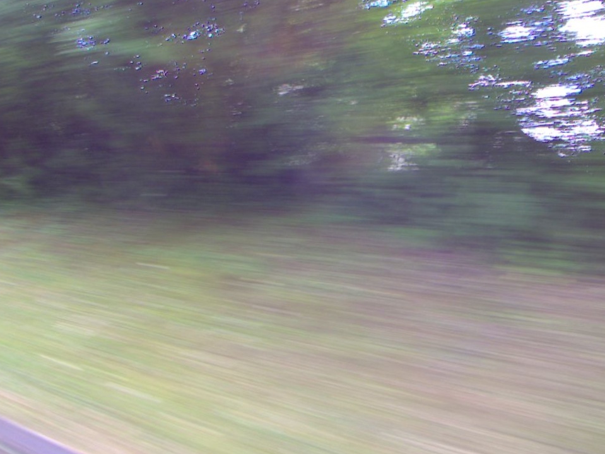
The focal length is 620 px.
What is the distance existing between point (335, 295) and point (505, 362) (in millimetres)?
1949

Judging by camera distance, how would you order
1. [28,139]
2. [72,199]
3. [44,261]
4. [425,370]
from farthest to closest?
[28,139]
[72,199]
[44,261]
[425,370]

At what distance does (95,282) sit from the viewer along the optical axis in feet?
24.2

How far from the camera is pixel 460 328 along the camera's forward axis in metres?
4.84

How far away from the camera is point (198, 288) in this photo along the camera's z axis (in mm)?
6700

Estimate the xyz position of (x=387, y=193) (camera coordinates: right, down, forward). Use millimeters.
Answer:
(989, -372, 7190)

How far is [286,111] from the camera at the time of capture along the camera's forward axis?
29.0ft

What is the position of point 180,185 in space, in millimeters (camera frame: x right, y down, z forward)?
(-1823, -596, 9922)

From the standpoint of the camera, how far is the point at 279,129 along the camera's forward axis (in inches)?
376

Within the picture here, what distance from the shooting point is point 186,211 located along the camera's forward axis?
9550 mm

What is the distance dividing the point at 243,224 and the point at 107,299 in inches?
88.1

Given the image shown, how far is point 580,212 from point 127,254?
551 cm

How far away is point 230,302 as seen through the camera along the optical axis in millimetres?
6203

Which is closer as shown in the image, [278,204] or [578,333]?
[578,333]

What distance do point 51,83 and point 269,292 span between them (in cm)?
654

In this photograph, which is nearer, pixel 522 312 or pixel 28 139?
pixel 522 312

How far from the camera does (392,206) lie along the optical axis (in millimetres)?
7159

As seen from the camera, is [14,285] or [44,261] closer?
[14,285]

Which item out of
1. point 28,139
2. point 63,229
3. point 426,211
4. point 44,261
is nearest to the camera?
point 426,211

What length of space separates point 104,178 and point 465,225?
7755mm

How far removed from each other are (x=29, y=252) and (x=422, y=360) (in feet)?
21.1

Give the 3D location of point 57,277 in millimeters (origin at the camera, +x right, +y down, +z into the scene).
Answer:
(-2860, 592, 7797)

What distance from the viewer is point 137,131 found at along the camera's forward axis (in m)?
10.7
